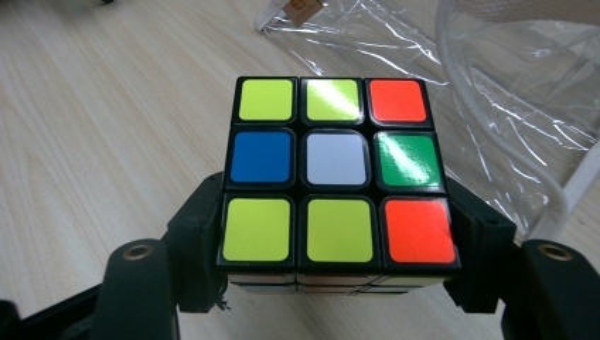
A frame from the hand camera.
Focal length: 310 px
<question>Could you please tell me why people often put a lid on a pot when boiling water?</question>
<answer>A lid traps the heat, so the water boils faster.</answer>
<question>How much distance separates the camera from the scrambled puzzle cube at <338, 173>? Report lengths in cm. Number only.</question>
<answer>7.3</answer>
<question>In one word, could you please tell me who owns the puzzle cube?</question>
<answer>Unknown</answer>
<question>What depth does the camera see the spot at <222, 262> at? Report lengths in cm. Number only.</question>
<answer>6.6</answer>
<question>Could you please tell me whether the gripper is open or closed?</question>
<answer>The gripper is closed around the puzzle cube.</answer>
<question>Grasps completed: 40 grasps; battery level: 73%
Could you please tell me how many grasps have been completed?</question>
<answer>40 grasps have been completed.</answer>
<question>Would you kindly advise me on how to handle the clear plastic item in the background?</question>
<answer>Please pick it up gently by an edge, as the thin, flexible plastic could crumple or snag.</answer>
